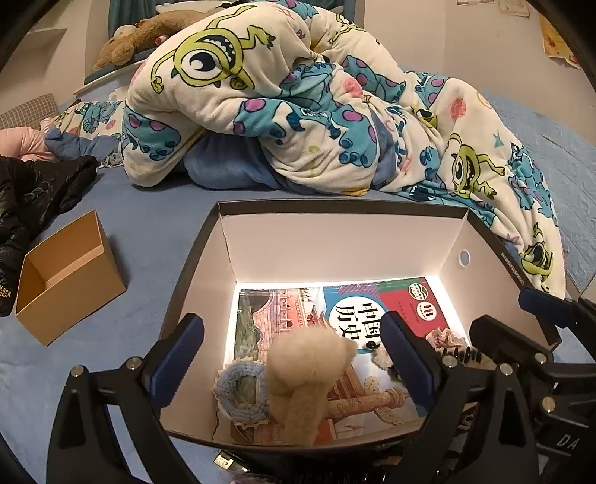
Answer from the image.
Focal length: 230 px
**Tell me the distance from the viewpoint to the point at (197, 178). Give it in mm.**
489 millimetres

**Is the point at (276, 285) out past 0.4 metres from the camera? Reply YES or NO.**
NO

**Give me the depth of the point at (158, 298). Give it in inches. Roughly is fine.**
11 inches

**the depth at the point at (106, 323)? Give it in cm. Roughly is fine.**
23 centimetres

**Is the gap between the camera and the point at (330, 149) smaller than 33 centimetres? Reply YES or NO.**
NO

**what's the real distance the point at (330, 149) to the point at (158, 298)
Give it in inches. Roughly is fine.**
16 inches

